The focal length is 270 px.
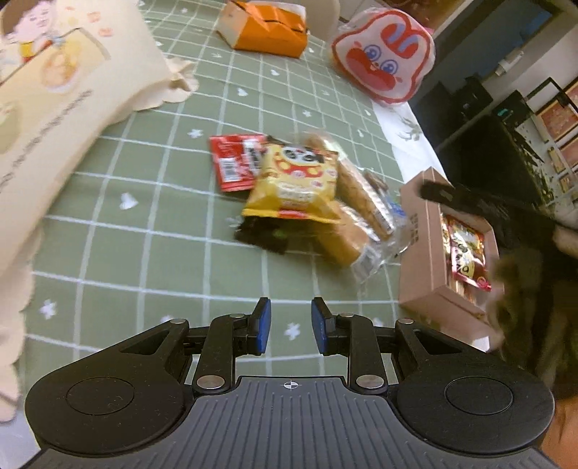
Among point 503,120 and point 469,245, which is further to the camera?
point 503,120

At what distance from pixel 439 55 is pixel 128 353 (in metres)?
3.464

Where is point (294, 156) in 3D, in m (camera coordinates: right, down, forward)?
(0.003, -0.082, 0.259)

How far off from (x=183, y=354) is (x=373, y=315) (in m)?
0.230

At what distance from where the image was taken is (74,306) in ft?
0.477

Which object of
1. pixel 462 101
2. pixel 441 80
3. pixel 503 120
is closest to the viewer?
pixel 503 120

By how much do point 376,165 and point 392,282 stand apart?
0.636ft

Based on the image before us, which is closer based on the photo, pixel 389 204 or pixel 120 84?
pixel 120 84

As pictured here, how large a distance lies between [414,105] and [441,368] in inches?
104.05

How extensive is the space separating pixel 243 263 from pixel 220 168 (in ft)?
0.316

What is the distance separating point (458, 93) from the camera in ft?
5.925

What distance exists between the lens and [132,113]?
0.233 meters

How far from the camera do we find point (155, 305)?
0.584 feet

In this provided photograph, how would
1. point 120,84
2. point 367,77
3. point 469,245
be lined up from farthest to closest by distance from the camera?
point 367,77 > point 469,245 > point 120,84

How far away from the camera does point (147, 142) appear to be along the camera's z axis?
22.9 cm

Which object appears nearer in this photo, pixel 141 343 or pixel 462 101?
pixel 141 343

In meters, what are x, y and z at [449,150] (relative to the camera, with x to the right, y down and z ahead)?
(1.444, -0.806, 2.070)

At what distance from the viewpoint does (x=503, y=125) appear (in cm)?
153.5

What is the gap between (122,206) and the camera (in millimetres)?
194

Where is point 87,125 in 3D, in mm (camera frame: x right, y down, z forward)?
(-175, -97, 167)

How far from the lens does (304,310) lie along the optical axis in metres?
0.236

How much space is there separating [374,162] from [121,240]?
362 mm

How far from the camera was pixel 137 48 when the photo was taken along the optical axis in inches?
7.50
